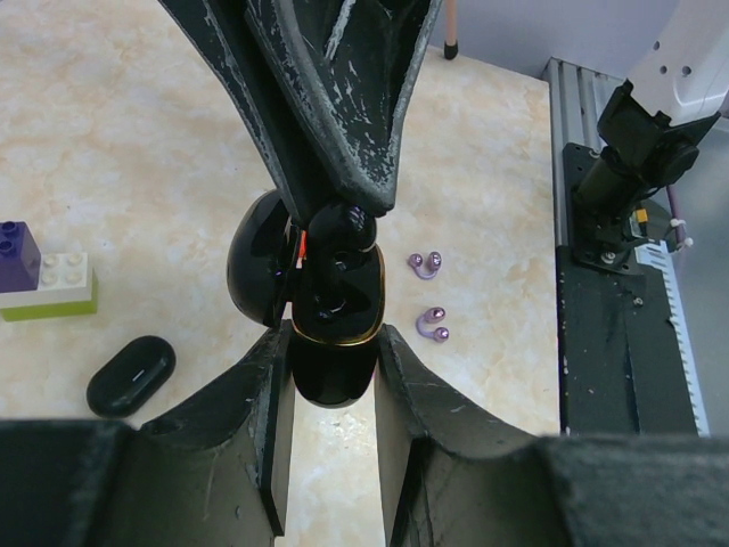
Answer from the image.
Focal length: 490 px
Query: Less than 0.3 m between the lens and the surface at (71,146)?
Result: no
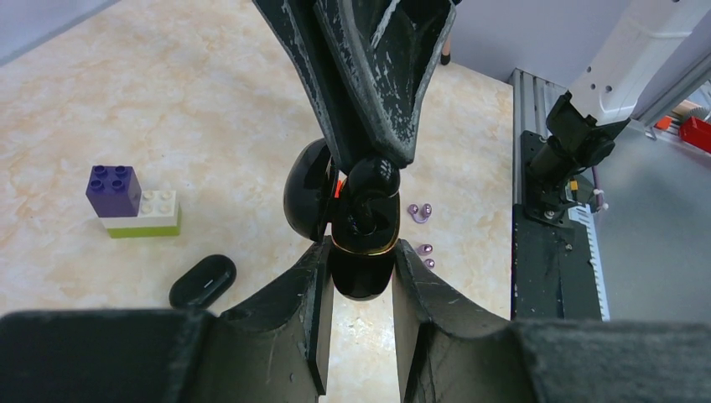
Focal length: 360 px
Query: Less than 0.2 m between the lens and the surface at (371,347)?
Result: no
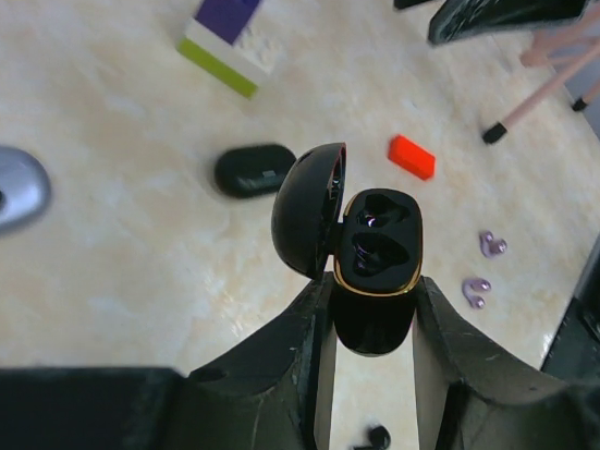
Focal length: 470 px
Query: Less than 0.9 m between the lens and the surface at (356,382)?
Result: yes
